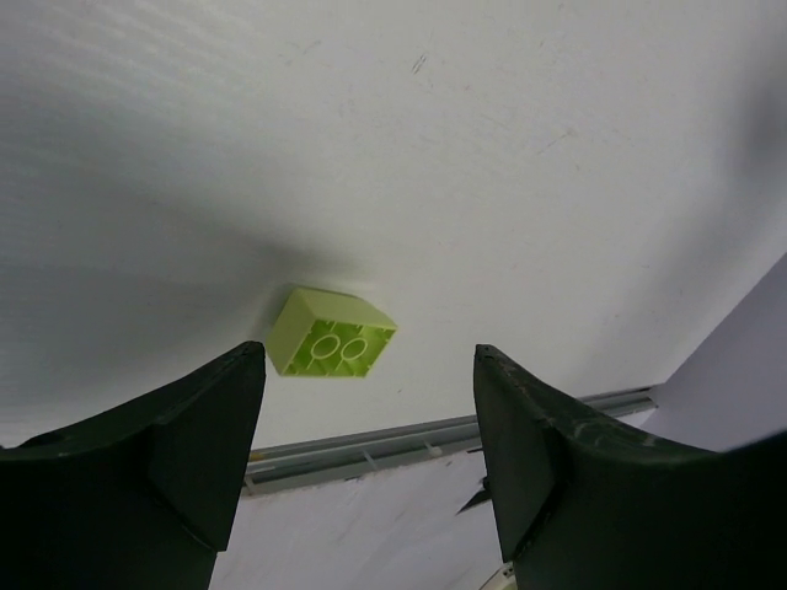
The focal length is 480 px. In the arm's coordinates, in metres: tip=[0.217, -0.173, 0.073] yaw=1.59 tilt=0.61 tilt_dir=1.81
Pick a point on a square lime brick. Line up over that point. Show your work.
Square lime brick: pixel (326, 334)
Spot straight below the gripper: (285, 256)
Error right in the image ≈ 0.004 m
Error up in the image ≈ -0.029 m
Image right, in the arm's axes = (cos(yaw), sin(yaw)) = (cos(1.59), sin(1.59)) = (-0.019, 1.000)
Image up, in the arm's axes = (-sin(yaw), cos(yaw)) = (-1.000, -0.019)
Move = error right × image right + error up × image up = 0.004 × (-0.019, 1.000) + (-0.029) × (-1.000, -0.019) = (0.029, 0.005) m
Target = tip + move = (0.217, -0.173) + (0.029, 0.005) = (0.246, -0.168) m
Distance to move = √(0.029² + 0.005²) = 0.029 m
Lined up before moving (within 0.02 m)? 0.029 ≥ 0.02, so no
